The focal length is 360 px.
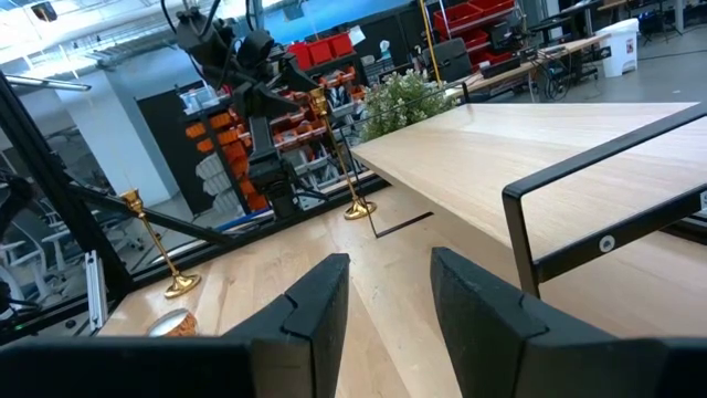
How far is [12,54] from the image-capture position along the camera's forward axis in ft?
12.19

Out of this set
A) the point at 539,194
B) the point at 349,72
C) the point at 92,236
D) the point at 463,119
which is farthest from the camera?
the point at 349,72

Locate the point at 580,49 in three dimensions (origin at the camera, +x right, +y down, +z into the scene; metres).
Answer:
(1.698, -1.125, 2.645)

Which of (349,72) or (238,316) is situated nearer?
(238,316)

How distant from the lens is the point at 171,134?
4.17 m

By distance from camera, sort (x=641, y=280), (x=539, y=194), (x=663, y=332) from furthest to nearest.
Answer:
(x=641, y=280), (x=663, y=332), (x=539, y=194)

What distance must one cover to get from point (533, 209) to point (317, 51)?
7.449 ft

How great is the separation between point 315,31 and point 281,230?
4.25 m

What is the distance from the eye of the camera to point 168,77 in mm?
4605

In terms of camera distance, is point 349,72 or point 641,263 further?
point 349,72

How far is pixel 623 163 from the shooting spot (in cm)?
20.6

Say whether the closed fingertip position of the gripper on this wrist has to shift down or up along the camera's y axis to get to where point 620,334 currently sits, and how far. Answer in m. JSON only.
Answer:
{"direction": "down", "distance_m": 0.085}

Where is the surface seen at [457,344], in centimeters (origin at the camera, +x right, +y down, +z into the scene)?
(2.5, 3.5, 8.4)

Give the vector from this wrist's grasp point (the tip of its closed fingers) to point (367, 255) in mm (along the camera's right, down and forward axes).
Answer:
(8, 66, 419)

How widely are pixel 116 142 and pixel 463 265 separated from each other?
5489mm

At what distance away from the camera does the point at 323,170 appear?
243.3 cm

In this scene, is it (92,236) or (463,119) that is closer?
(463,119)

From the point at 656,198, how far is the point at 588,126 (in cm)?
14.2

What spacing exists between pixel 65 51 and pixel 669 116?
5473 mm

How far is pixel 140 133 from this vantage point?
4.62 m

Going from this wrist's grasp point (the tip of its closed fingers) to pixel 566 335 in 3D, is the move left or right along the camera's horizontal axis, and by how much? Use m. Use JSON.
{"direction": "right", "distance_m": 0.023}

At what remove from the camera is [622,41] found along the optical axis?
13.116 ft

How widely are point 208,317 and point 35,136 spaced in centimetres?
44.7

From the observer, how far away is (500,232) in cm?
18.4

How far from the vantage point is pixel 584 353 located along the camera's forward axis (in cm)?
4.4

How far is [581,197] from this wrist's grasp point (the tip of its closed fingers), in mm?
135

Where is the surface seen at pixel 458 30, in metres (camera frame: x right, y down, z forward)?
(1.367, -2.206, 4.629)
